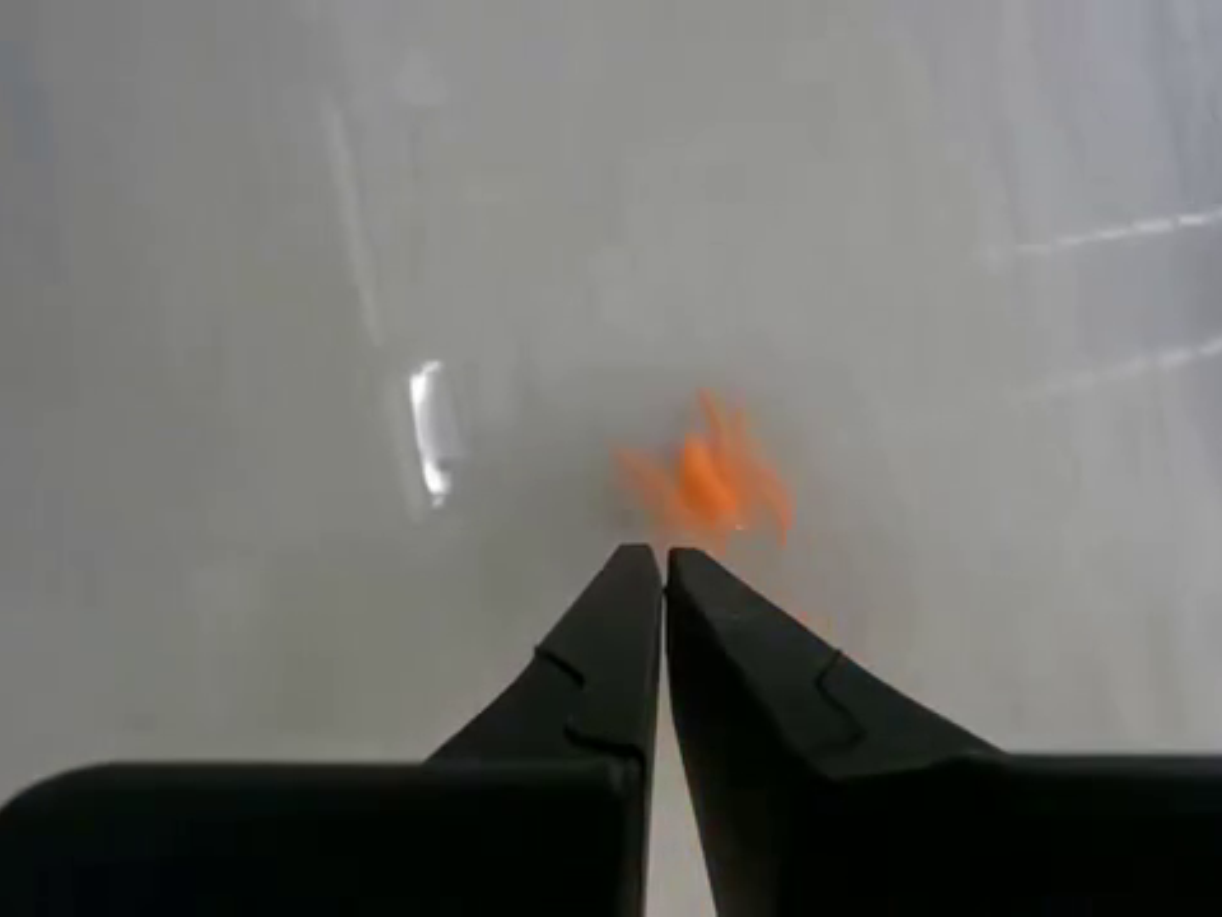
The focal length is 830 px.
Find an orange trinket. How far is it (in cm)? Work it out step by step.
Position in the image: (711, 477)
Edges: (655, 529), (764, 451)
Apparent size = sqrt((764 - 655)^2 + (529 - 451)^2) = 134 px
Physical size ≈ 2.6 cm
Distance = focal length * physical size / apparent size = 830 * 2.6 / 134 = 16.1 cm
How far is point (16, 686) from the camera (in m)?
0.150
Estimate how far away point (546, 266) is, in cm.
15.8
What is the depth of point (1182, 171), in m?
0.166
